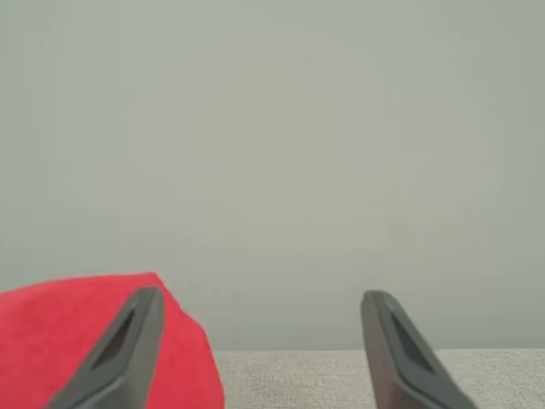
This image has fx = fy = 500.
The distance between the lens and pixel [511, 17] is 47.4 cm.
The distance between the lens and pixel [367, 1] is 47.7 cm.
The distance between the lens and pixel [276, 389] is 33.9 cm.
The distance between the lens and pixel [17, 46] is 50.9 cm.
